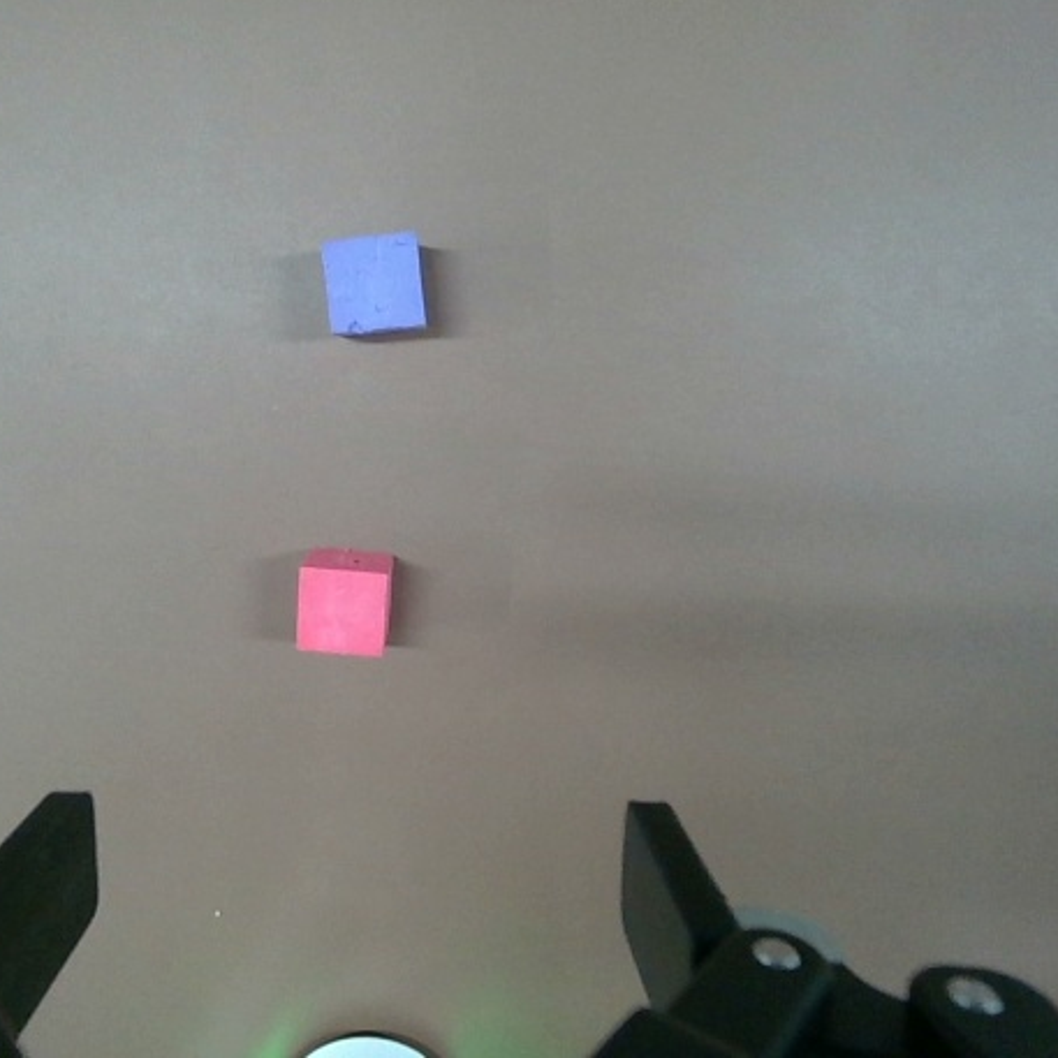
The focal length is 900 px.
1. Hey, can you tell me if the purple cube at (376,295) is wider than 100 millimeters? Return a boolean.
false
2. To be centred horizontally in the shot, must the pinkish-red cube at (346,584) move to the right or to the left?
right
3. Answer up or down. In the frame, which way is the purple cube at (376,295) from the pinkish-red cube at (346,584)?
up
